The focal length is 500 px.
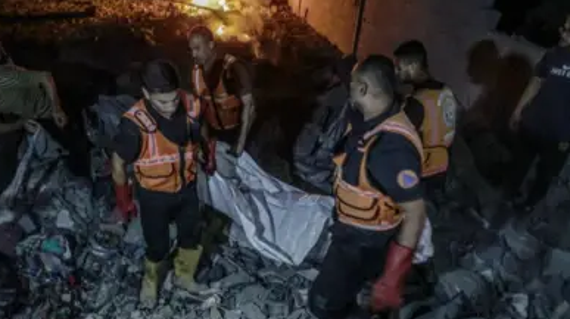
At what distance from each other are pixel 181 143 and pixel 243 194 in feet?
3.88

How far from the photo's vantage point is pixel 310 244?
4343 millimetres

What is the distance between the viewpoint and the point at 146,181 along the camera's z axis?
11.7ft

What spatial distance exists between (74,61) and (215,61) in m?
5.69

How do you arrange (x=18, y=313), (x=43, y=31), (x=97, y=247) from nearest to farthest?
(x=18, y=313) < (x=97, y=247) < (x=43, y=31)

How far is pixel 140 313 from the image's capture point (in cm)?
391

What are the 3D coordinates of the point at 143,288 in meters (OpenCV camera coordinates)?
(-1.13, 1.04, 4.01)

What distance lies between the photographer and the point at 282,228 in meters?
4.43

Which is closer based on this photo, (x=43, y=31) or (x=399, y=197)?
(x=399, y=197)

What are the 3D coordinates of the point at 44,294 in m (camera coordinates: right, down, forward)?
(-1.87, 1.05, 3.88)

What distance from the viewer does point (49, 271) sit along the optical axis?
162 inches

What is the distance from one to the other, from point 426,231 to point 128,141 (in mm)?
2218

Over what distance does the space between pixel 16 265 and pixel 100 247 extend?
673 millimetres

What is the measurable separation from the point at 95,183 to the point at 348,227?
303 centimetres

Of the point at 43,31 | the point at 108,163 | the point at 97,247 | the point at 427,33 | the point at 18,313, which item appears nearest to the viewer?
the point at 18,313

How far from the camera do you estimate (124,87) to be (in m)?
7.30

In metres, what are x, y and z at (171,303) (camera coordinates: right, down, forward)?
(-0.91, 1.16, 4.04)

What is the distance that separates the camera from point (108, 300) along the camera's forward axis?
4004 millimetres

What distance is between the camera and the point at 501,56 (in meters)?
6.23

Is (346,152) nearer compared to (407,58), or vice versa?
(346,152)

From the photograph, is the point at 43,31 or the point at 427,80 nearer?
the point at 427,80

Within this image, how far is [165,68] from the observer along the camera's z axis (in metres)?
3.31

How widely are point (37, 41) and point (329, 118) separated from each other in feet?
24.9
